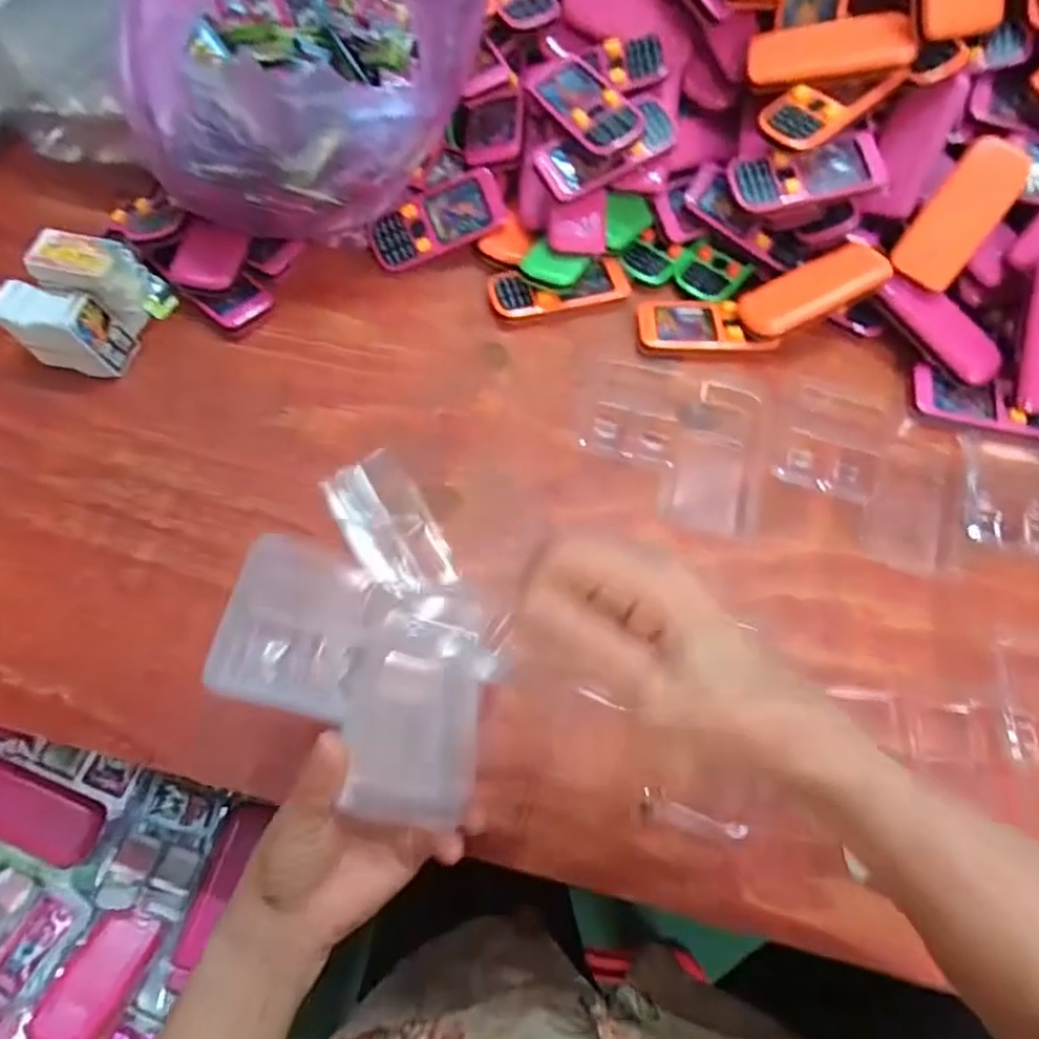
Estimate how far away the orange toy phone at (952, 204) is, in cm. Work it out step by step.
Edge pixels: (1018, 145), (911, 281)
Real size across the line of sight ≈ 12.2 cm
Size in the image = √((1018 − 911)² + (281 − 145)²) = 173 px
Focal length ≈ 690 px
Depth = focal length × real size / size in the image = 690 × 12.2 / 173 = 48.7 cm
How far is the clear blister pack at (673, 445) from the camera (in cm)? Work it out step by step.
Edge pixels: (577, 441), (767, 441)
Real size across the line of sight ≈ 13.1 cm
Size in the image = 767 − 577 = 190 px
Depth = focal length × real size / size in the image = 690 × 13.1 / 190 = 47.6 cm
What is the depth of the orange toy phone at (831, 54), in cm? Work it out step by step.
Edge pixels: (745, 65), (916, 37)
Real size across the line of sight ≈ 11.9 cm
Size in the image = √((916 − 745)² + (65 − 37)²) = 173 px
Depth = focal length × real size / size in the image = 690 × 11.9 / 173 = 47.5 cm
